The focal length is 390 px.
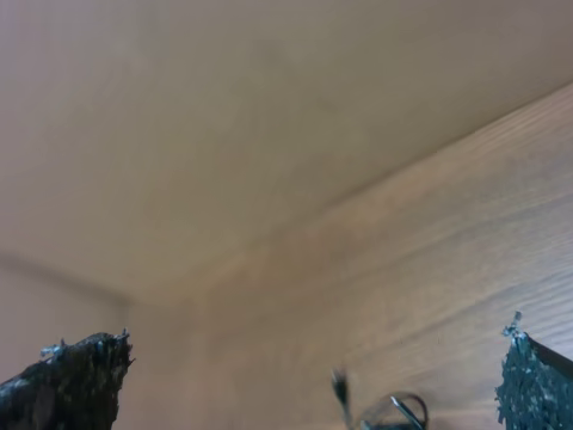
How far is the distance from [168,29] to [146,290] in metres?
0.78

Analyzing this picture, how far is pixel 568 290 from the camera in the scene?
1.334 ft

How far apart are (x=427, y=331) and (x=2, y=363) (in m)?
0.93

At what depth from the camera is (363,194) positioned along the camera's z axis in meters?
0.69

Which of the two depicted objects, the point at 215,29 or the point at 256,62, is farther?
the point at 256,62

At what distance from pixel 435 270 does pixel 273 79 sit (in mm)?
349

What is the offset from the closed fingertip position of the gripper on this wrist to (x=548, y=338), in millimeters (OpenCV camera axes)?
(281, 102, 306)

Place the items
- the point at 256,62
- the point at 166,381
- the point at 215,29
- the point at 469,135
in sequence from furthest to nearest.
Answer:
the point at 166,381 → the point at 469,135 → the point at 256,62 → the point at 215,29

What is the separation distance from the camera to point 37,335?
0.98 m

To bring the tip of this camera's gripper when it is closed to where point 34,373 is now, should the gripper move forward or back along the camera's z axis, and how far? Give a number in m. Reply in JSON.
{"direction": "back", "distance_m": 0.022}

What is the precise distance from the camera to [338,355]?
0.58 m

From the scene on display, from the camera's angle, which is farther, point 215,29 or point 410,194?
point 410,194

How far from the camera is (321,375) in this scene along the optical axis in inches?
23.27

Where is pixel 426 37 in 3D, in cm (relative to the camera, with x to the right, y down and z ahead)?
(17.7, -22.3, 46.9)

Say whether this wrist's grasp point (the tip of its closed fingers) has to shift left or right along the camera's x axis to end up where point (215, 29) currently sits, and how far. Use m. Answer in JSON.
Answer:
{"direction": "left", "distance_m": 0.094}

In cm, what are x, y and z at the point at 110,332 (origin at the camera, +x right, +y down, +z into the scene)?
(-48.3, 32.5, 111.0)

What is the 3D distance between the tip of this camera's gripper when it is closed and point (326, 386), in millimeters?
533

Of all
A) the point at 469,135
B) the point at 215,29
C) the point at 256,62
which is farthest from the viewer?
the point at 469,135

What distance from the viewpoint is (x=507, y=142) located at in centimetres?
53.4

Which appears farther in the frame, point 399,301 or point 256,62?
point 399,301

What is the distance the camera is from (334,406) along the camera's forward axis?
0.55 metres

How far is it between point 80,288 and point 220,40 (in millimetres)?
865

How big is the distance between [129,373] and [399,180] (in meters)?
0.81

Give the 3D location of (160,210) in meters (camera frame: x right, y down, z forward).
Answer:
(-0.246, -0.008, 0.788)

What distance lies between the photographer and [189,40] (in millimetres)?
494

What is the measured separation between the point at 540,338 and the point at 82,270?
98.6cm

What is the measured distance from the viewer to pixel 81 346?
0.08 metres
